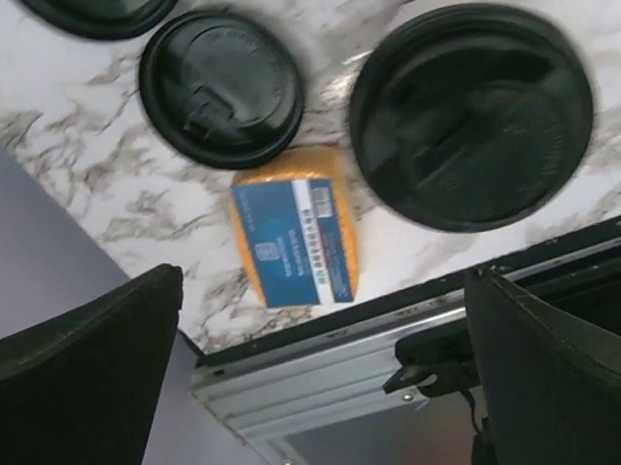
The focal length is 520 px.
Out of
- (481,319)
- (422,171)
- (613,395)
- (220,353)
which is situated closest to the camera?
(613,395)

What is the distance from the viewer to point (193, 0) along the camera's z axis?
0.899ft

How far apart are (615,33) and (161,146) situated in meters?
0.27

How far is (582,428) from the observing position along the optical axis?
75mm

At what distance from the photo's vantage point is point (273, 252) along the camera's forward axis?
330 millimetres

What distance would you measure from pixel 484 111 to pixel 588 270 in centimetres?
24.1

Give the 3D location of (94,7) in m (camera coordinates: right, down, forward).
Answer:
(-0.111, -0.116, 0.264)

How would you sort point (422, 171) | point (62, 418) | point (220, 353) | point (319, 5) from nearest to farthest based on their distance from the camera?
1. point (62, 418)
2. point (422, 171)
3. point (319, 5)
4. point (220, 353)

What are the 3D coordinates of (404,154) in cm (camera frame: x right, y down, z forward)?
(3.4, -2.8, 18.3)

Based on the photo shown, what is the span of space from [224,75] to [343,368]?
26.8cm

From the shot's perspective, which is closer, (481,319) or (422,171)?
(481,319)

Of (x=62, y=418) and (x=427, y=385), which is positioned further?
(x=427, y=385)

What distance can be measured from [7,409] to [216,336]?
367 mm

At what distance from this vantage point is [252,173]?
307mm

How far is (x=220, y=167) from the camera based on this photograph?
0.31 m

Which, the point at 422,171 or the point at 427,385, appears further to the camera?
the point at 427,385

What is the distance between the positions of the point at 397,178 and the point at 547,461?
0.384 ft

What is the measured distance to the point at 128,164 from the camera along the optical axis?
0.34 m

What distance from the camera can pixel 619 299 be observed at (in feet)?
1.19

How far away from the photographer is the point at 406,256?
0.36 metres

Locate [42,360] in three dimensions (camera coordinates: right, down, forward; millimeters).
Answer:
(-42, 20, 84)

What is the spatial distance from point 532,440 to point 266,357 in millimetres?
376

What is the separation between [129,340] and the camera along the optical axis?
4.55 inches
